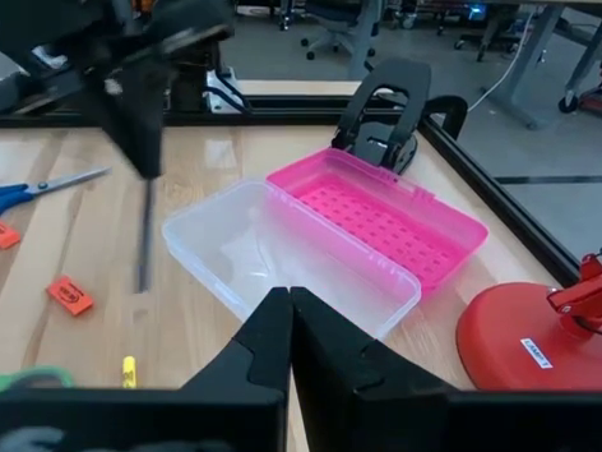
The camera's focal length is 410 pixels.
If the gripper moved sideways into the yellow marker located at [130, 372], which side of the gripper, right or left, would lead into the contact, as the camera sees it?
left
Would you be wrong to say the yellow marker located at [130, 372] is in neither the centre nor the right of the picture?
no
